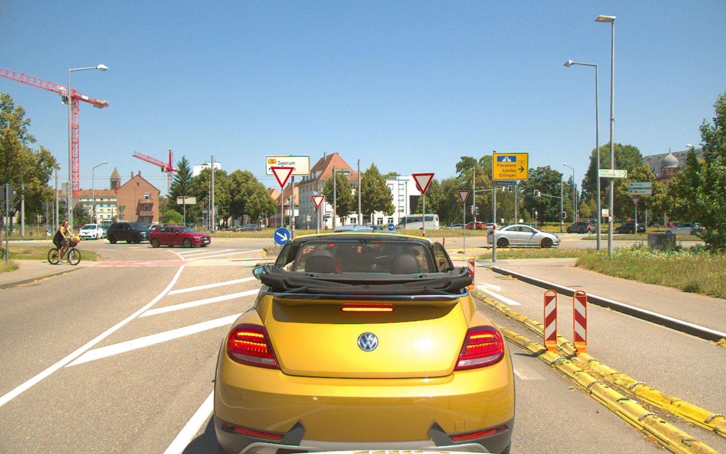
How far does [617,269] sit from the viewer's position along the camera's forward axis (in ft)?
56.2

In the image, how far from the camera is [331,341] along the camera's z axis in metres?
3.31

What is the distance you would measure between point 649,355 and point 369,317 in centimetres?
540

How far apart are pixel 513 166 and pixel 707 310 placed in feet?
51.8

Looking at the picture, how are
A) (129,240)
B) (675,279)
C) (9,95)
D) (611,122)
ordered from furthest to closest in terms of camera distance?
(129,240) > (9,95) > (611,122) > (675,279)

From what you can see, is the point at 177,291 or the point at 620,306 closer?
the point at 620,306

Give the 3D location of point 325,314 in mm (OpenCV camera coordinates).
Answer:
(-207, 465, 3425)

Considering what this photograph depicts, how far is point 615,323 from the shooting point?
9.87 meters

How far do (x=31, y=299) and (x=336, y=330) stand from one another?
1304 cm

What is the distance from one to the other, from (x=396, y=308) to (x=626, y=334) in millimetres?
6569

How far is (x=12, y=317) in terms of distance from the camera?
1107 cm

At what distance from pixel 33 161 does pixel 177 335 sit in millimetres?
31731

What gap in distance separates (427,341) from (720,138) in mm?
24232

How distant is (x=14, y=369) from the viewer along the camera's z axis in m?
6.78

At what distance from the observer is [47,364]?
275 inches

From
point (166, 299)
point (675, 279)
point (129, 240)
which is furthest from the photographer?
point (129, 240)

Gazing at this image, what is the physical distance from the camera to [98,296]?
46.5 feet

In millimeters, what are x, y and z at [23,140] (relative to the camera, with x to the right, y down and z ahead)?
(-20099, -4899, 36485)

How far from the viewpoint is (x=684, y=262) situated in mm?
18515

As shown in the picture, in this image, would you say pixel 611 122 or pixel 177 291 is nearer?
pixel 177 291

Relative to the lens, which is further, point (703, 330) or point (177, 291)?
point (177, 291)

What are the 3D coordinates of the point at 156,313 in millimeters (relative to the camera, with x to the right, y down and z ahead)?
(-3683, 1468, 11006)

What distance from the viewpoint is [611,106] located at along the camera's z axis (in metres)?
20.8
